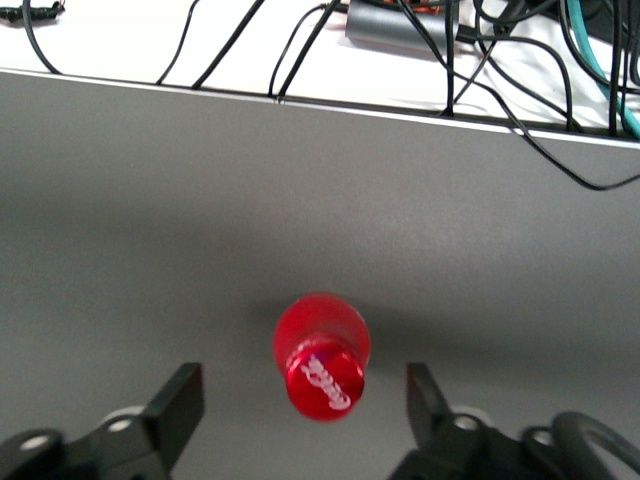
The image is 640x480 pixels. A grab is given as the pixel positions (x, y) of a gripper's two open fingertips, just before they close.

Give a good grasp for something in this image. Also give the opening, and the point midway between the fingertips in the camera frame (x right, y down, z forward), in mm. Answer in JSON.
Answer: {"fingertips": [[263, 354], [373, 338]], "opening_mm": 59, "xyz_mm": [-3, 56, 204]}

